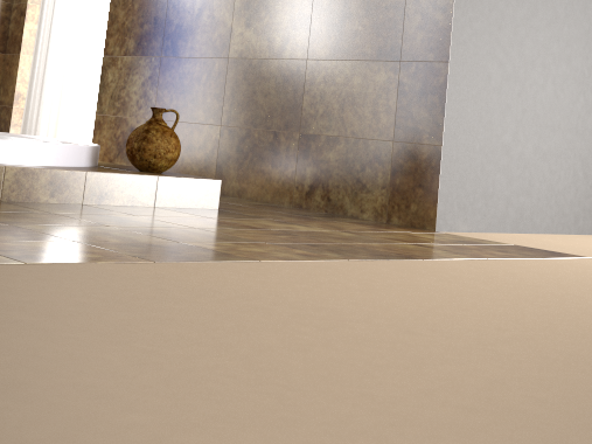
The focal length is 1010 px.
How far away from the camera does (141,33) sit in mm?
5833

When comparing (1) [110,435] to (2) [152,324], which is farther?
(2) [152,324]

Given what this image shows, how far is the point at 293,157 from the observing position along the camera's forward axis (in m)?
4.92

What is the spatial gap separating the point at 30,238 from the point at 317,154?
7.80 feet

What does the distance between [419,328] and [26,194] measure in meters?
2.13

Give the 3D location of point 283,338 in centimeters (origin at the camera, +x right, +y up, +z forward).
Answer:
(-2, -18, 166)

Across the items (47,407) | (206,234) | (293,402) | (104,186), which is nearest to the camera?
(47,407)

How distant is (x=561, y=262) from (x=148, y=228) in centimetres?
139

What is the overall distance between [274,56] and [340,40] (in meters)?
0.45

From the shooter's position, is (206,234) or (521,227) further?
(521,227)

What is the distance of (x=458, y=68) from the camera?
4.32 metres

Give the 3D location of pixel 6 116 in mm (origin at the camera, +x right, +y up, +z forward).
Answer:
(-1976, 718, 6889)

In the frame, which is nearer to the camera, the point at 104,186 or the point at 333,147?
the point at 104,186

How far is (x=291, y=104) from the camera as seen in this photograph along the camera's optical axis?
4.94 metres

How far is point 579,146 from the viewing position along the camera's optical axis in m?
5.08

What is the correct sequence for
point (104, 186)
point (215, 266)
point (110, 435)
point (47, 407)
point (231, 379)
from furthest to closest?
point (104, 186) → point (215, 266) → point (231, 379) → point (47, 407) → point (110, 435)

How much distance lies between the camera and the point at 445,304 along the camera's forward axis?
2223 mm

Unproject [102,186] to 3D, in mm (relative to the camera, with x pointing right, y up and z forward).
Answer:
(-731, 138, 3859)

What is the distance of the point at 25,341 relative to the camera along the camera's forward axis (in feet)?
4.72

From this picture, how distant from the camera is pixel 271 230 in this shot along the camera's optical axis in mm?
3536

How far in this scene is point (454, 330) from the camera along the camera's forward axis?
1908 millimetres

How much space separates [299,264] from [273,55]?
8.38 ft

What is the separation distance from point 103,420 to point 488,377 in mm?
630
